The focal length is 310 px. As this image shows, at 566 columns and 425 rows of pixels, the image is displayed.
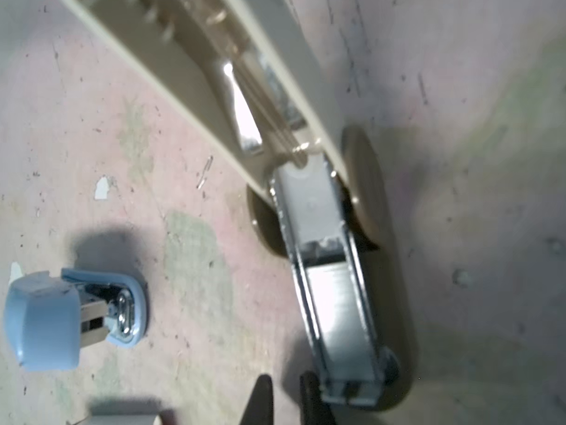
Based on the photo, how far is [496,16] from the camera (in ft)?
0.24

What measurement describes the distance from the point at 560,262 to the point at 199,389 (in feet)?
0.39

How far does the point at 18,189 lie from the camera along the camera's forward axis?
18.4 centimetres

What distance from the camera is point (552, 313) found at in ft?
0.23

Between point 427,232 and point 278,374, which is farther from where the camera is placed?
point 278,374

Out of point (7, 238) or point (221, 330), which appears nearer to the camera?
point (221, 330)

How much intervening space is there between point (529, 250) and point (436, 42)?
0.05 m

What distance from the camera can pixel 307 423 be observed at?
2.95 inches

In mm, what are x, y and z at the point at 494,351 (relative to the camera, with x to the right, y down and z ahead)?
(50, 30, 74)

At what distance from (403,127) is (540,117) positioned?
2.8 cm

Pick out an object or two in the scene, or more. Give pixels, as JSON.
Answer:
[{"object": "beige stapler", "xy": [176, 41]}]

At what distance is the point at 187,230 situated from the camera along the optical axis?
0.12 m

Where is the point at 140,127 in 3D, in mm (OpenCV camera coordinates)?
(-60, -33, 131)

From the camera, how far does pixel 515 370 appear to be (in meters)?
0.07

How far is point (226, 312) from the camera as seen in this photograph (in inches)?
4.42

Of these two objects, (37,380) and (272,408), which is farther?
(37,380)

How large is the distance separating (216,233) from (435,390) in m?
0.08

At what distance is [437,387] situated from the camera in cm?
8.0
